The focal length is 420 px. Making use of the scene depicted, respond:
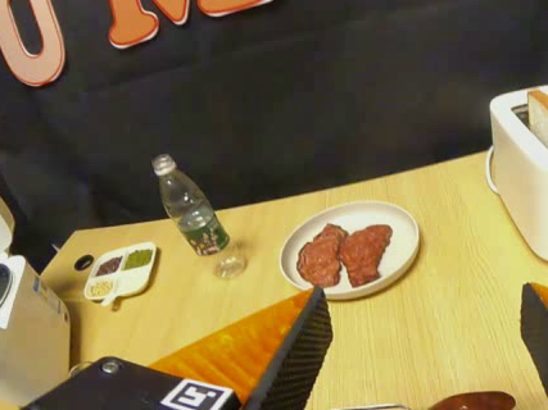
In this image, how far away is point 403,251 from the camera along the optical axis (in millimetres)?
509

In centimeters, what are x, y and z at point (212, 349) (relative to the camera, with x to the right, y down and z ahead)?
(-2.2, 5.1, 12.1)

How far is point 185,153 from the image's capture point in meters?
0.840

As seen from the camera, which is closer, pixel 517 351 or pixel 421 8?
pixel 517 351

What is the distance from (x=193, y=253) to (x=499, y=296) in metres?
0.516

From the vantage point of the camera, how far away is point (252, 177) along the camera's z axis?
838 millimetres

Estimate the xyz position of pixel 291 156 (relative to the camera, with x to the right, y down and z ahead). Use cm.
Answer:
(3.4, -10.4, 78.3)

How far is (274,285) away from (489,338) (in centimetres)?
30.3

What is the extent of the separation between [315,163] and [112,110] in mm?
457

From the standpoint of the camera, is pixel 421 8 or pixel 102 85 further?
pixel 102 85

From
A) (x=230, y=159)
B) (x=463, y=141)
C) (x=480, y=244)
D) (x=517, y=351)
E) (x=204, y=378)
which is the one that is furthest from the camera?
(x=230, y=159)

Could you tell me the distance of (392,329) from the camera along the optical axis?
420 millimetres

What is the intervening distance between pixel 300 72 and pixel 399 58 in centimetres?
17.2

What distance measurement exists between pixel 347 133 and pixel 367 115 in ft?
0.182

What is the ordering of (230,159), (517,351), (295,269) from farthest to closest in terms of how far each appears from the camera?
(230,159) → (295,269) → (517,351)

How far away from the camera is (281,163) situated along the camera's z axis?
798 mm

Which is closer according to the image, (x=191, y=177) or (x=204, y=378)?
(x=204, y=378)

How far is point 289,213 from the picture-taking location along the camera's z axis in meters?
0.731

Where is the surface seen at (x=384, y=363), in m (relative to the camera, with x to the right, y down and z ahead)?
(0.096, 0.190, 0.388)

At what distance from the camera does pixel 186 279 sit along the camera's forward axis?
26.31 inches

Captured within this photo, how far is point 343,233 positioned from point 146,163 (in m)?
0.513

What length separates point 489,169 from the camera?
22.60 inches

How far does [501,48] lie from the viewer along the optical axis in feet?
1.799
